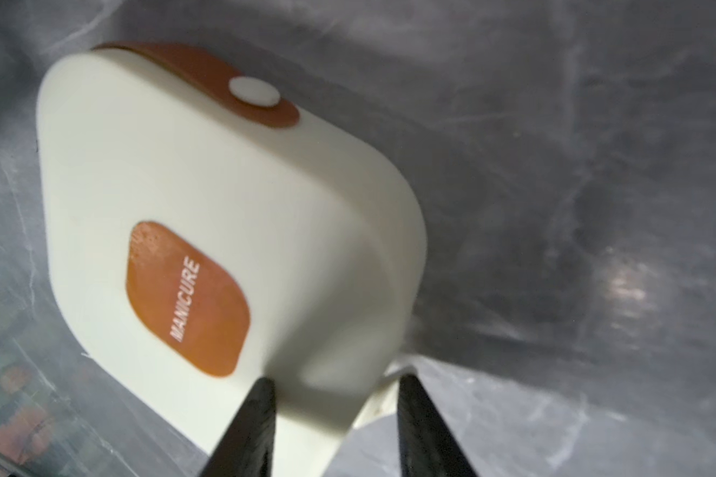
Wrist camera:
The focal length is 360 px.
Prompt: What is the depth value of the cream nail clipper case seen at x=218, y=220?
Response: About 8.0 cm from the camera.

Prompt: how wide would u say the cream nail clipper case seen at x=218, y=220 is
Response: Just about 10.2 cm.

